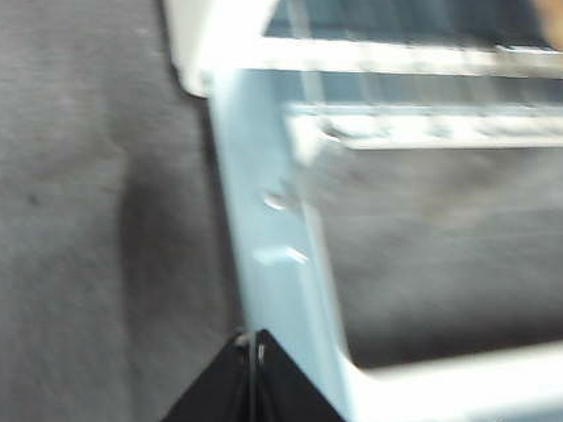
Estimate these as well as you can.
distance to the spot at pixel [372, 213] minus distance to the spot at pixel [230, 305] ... 40 millimeters
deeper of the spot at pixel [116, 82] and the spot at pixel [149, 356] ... the spot at pixel [116, 82]
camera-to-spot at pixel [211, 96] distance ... 237 millimeters
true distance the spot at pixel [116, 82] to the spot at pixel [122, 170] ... 44 millimeters
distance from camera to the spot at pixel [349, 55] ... 265 millimeters
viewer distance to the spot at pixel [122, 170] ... 250 millimeters
